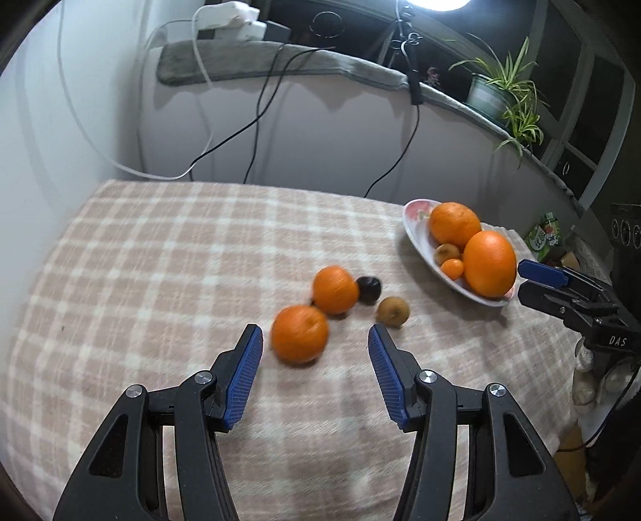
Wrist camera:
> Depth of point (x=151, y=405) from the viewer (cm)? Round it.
6 centimetres.
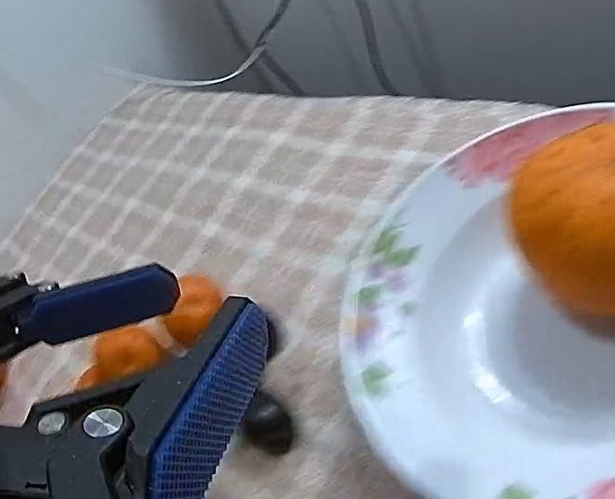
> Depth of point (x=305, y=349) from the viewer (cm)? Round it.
25 centimetres.
